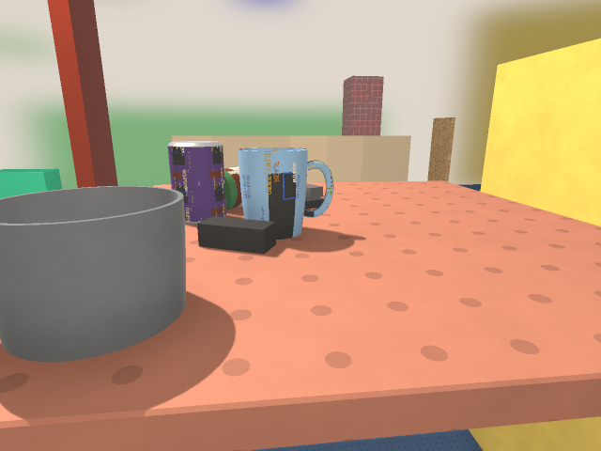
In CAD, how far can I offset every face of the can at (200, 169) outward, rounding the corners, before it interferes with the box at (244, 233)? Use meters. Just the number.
0.069

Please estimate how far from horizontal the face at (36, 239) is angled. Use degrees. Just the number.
89

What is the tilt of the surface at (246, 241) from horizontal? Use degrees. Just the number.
90

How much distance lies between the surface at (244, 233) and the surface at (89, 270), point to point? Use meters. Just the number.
0.196

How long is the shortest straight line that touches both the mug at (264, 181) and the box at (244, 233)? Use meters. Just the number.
0.011

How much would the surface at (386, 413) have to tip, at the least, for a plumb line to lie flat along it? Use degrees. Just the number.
0

